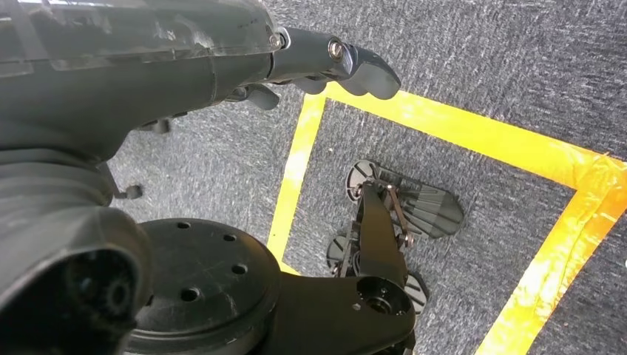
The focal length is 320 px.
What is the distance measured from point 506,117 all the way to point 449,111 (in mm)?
69

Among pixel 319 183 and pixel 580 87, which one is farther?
pixel 319 183

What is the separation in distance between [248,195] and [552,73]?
538 millimetres

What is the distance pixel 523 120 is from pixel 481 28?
129 mm

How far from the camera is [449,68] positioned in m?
0.430

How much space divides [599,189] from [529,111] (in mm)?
118

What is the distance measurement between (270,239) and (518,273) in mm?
423

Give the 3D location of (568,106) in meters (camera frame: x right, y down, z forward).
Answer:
(0.299, -0.080, 0.371)

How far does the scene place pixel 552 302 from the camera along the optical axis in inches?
16.04

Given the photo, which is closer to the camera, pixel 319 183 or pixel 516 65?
pixel 516 65

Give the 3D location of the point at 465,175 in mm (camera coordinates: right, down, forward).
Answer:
(209, 1, 438)

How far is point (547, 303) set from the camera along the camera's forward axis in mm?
411

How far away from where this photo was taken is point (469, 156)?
0.433 meters

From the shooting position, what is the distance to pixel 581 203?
14.84 inches

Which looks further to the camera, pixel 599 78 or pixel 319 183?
pixel 319 183

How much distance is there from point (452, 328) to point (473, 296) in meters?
0.065

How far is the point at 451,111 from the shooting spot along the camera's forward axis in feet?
1.426

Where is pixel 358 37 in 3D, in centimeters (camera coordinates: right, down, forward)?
(6.8, -21.1, 48.8)

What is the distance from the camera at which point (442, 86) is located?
1.436 ft

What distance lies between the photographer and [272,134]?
0.609 m

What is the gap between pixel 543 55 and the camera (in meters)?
0.376
